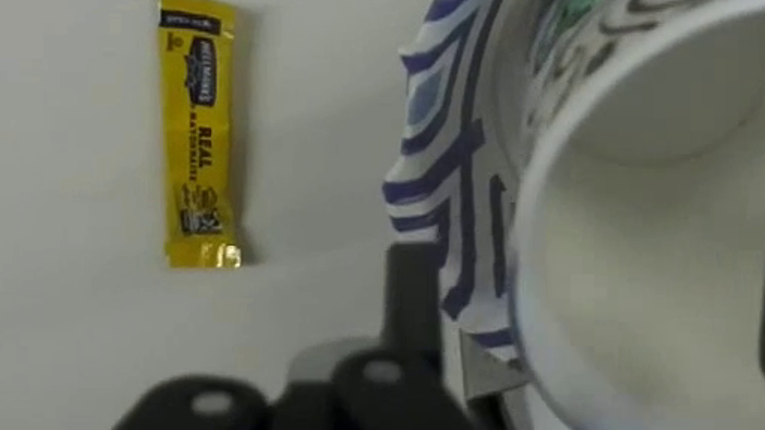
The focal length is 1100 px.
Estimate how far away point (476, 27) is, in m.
0.245
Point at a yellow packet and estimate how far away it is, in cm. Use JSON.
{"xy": [198, 129], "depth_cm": 39.5}
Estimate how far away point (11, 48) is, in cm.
38.8
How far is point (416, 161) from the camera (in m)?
0.243
